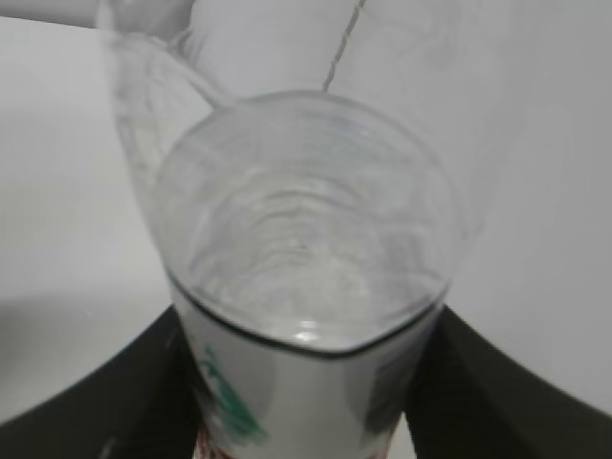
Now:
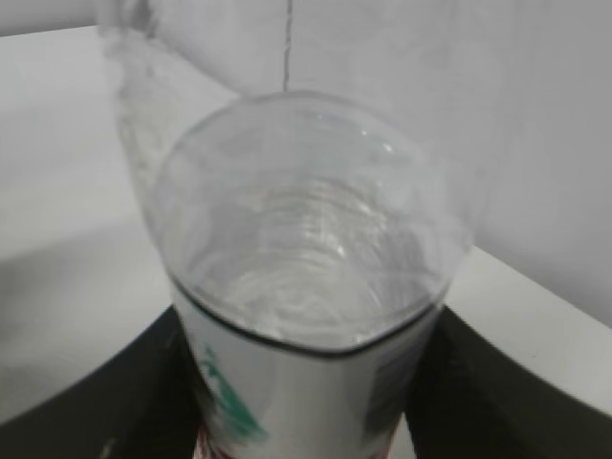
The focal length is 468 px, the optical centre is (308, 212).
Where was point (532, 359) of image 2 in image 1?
out of view
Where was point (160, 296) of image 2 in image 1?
hidden
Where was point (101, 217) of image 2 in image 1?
[106, 249]
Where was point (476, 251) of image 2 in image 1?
hidden
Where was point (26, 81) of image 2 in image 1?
[57, 77]
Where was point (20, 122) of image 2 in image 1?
[46, 124]
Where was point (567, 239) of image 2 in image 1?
hidden
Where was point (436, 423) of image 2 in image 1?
on the gripper
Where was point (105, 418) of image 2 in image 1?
on the gripper
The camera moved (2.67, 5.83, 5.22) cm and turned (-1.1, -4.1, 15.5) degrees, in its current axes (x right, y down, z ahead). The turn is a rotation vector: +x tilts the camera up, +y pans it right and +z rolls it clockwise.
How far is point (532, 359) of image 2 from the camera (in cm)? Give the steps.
Same point in image 1: out of view, so can't triangulate
Estimated depth ≈ 25.5 cm
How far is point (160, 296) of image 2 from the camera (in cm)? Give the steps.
Same point in image 1: hidden, so can't triangulate
Estimated depth ≈ 27.9 cm
